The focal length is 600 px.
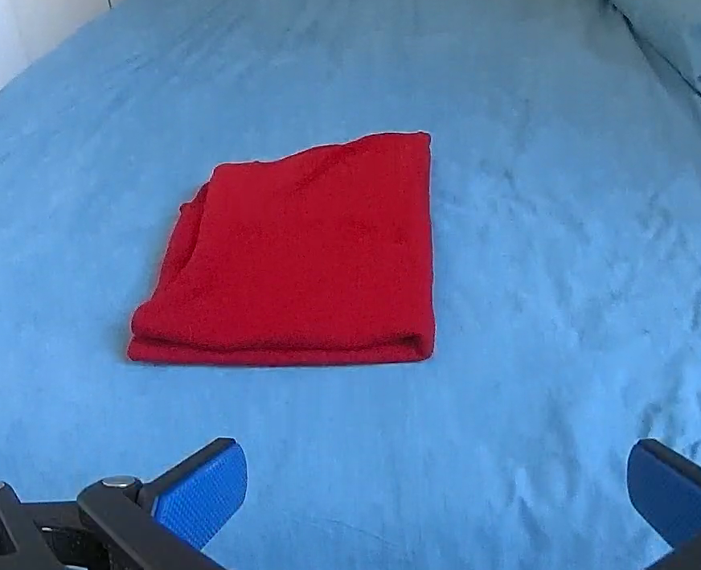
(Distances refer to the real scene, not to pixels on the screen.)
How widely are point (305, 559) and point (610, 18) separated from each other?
1.116m

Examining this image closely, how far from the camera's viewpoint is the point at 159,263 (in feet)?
1.919

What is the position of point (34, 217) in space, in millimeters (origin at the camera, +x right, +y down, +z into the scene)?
(-413, -91, 700)

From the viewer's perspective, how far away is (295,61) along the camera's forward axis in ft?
3.257

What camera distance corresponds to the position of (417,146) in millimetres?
651

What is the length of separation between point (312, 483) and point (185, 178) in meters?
0.463

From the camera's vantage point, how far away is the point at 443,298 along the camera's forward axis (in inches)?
19.42

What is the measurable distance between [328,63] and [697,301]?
731mm

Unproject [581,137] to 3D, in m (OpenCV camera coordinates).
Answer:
(0.280, -0.186, 0.685)

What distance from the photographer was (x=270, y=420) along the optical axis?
419 millimetres

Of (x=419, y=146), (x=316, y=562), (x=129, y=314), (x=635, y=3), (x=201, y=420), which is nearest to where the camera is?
(x=316, y=562)

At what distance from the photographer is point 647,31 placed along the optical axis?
81.0cm

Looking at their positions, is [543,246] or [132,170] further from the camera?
[132,170]

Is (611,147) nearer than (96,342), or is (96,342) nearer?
(96,342)

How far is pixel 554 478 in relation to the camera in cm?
35.1

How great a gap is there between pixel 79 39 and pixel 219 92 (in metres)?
0.644

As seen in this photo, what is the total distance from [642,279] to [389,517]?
12.22 inches

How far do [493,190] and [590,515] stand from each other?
37.8 cm

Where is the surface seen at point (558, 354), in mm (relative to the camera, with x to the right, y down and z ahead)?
(157, 53, 433)

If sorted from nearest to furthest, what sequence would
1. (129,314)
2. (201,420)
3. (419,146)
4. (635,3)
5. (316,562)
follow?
(316,562) → (201,420) → (129,314) → (419,146) → (635,3)

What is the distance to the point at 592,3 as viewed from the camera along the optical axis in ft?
3.601

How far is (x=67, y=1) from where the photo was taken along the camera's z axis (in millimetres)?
1395
